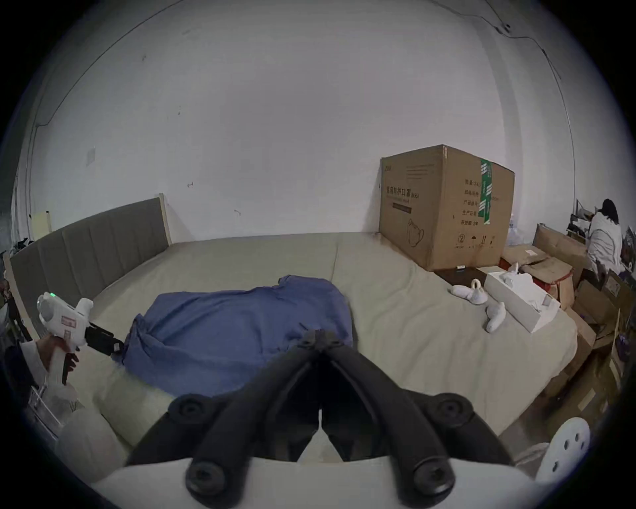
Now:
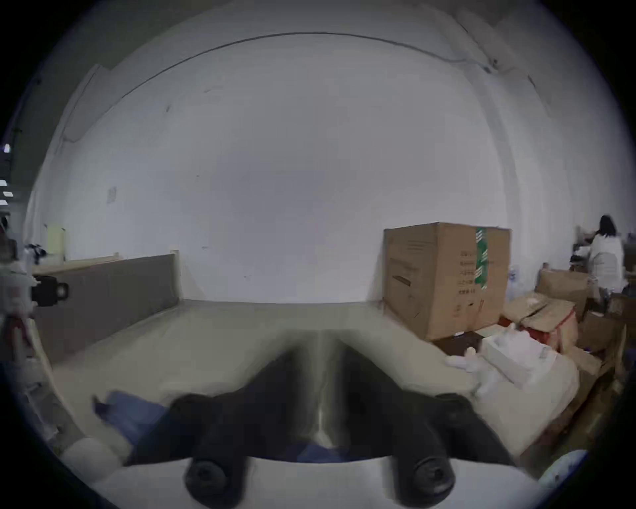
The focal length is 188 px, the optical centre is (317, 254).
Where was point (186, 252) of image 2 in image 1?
[172, 194]
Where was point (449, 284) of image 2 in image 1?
[453, 211]
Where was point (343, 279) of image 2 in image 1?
[339, 208]
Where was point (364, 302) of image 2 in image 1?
[360, 232]
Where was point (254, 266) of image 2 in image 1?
[244, 198]
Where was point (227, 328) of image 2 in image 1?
[218, 263]
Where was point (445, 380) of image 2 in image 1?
[452, 309]
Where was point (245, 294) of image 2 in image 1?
[236, 228]
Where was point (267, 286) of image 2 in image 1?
[259, 218]
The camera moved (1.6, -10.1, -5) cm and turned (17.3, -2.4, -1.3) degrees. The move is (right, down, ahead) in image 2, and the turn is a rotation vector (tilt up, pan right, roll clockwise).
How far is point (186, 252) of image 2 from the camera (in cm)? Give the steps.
Same point in image 1: (172, 194)
Lens distortion: too large to triangulate
Depth by eye ≈ 113.7 cm
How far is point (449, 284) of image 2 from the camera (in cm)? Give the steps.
Same point in image 1: (453, 211)
Lens distortion: too large to triangulate
Depth by eye ≈ 68.6 cm
